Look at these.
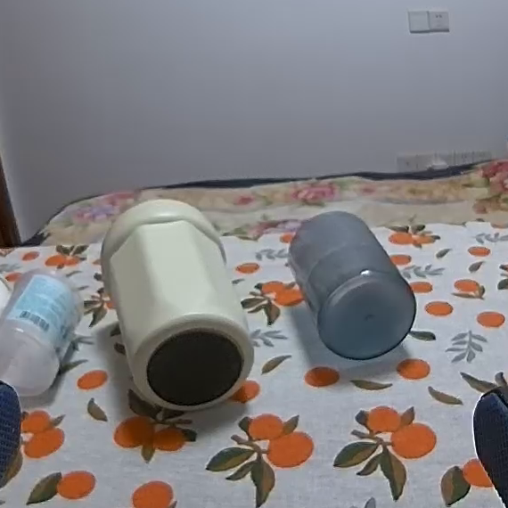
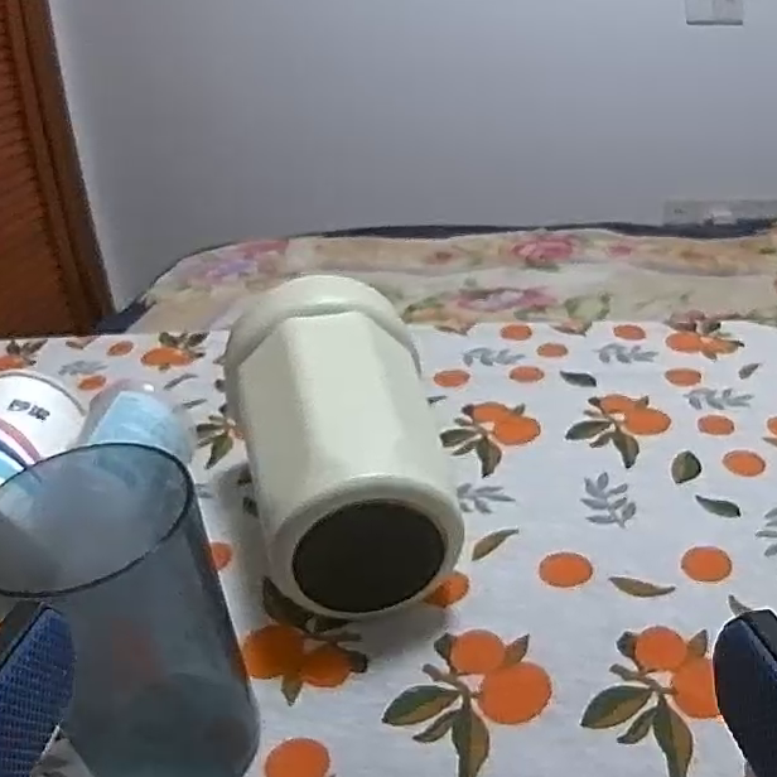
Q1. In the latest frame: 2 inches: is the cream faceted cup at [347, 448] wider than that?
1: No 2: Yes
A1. 2

